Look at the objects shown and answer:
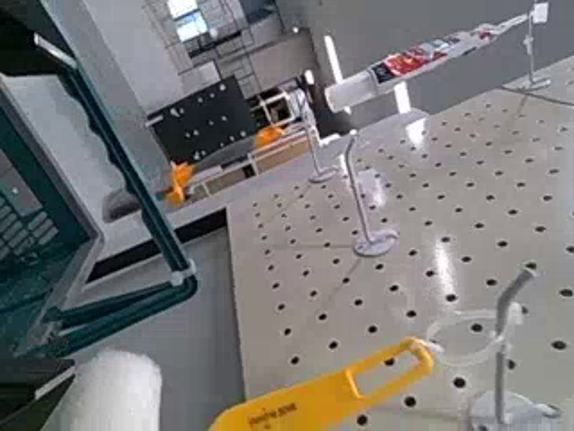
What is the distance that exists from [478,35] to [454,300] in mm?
314

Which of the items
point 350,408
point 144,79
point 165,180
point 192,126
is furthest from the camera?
point 192,126

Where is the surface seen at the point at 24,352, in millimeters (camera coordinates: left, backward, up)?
(169, -238, -88)

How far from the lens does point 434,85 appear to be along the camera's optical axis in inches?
132.54

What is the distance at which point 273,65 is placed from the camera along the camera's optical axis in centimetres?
670.9

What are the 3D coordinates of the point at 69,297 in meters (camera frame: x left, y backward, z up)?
(0.168, -0.288, -0.063)

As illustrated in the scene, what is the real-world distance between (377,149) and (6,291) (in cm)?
43.5

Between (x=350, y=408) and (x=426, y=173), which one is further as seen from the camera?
(x=426, y=173)

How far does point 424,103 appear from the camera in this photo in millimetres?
3688

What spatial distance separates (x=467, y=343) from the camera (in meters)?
0.238

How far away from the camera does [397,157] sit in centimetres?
46.9

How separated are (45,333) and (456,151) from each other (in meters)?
0.417

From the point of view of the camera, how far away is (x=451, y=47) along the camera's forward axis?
0.431 meters

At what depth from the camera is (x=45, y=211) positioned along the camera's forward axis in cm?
35.4

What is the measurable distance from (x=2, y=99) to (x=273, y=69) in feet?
22.508

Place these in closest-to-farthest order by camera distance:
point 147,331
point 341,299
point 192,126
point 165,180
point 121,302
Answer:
1. point 121,302
2. point 341,299
3. point 147,331
4. point 165,180
5. point 192,126

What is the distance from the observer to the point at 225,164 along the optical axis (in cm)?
46.7

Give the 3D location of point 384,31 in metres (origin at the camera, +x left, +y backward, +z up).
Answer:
(-0.923, -3.742, 1.754)

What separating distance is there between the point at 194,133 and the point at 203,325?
4325 millimetres

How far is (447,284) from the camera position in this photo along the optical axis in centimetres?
28.2

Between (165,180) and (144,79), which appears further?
(144,79)

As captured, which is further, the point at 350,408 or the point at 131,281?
the point at 131,281

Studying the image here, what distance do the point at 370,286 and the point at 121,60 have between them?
14.545 ft
